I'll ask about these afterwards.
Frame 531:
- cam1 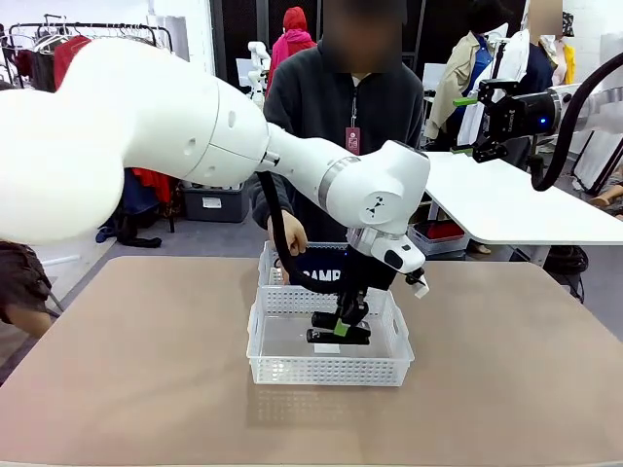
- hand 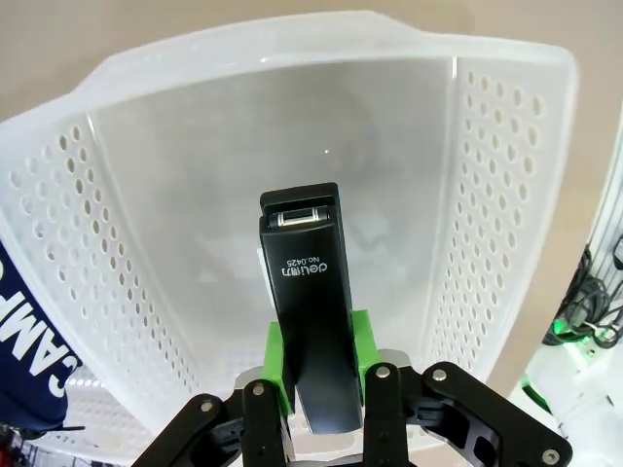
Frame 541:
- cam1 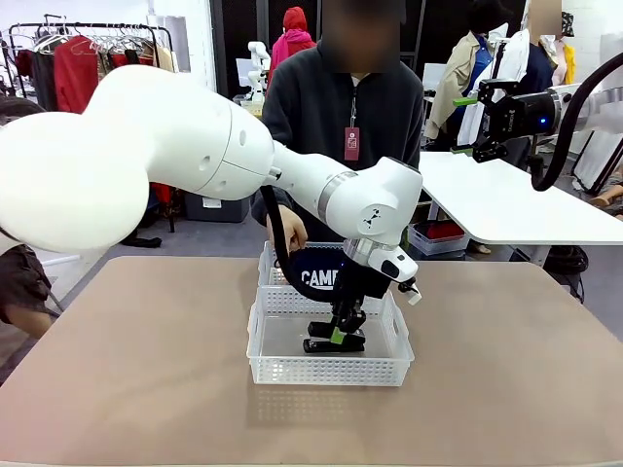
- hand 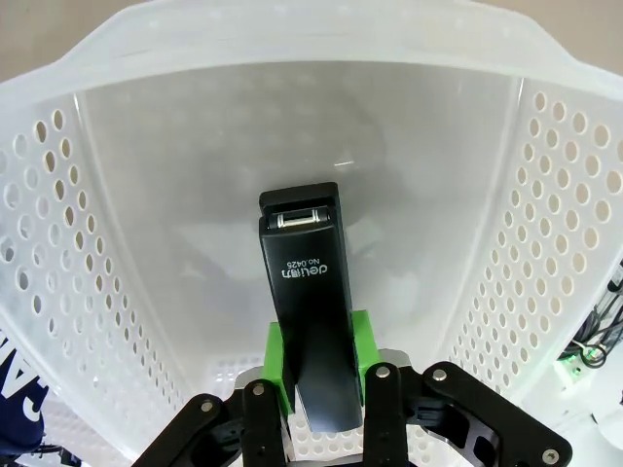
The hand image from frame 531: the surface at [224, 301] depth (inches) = 8.9
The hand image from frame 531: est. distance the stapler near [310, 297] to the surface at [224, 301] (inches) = 4.7
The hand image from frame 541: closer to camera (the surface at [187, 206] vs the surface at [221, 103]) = surface at [221, 103]
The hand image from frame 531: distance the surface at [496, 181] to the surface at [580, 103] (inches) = 4.1
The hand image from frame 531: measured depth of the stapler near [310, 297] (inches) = 4.9
